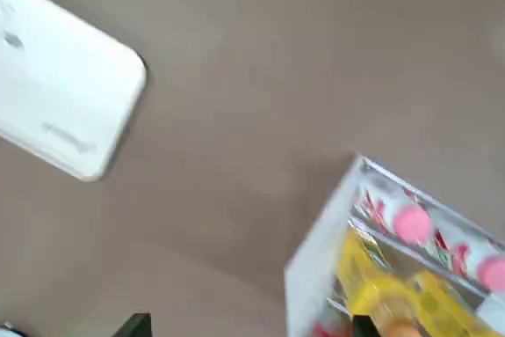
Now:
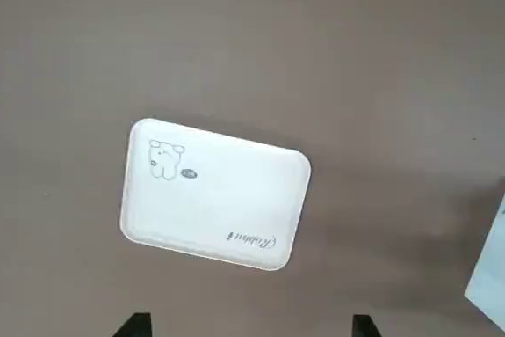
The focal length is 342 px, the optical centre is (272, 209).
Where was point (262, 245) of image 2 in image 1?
[80, 150]
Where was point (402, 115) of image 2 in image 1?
[259, 50]
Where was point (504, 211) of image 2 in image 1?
[342, 189]
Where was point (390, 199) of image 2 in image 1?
[228, 140]
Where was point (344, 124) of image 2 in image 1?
[195, 40]
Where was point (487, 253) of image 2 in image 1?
[315, 230]
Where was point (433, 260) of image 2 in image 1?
[261, 223]
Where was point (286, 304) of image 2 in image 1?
[95, 225]
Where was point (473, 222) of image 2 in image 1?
[311, 193]
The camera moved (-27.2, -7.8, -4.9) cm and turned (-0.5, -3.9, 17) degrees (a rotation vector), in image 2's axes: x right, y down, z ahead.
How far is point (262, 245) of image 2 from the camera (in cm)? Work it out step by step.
In image 1: (80, 150)
Lens distortion: small
Without the rotation = (80, 150) rotated by (0.5, 3.9, -17) degrees = (100, 202)
Disparity in x = 100 - 262 = -162 px
Pixels from centre = 100 - 272 = -172 px
Depth = (focal length * move right - pixels from centre * move ahead) / disparity = (342 * (-27.2) - (-172) * (-4.9)) / (-162) = (-9302.4 - 842.8) / (-162) = -10145.2 / (-162) = 62.6 cm
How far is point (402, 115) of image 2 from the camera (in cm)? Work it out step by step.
In image 1: (259, 50)
Lens distortion: small
Without the rotation = (259, 50) rotated by (0.5, 3.9, -17) degrees = (236, 55)
Disparity in x = 236 - 402 = -166 px
Pixels from centre = 236 - 272 = -36 px
Depth = (focal length * move right - pixels from centre * move ahead) / disparity = (342 * (-27.2) - (-36) * (-4.9)) / (-166) = (-9302.4 - 176.4) / (-166) = -9478.8 / (-166) = 57.1 cm
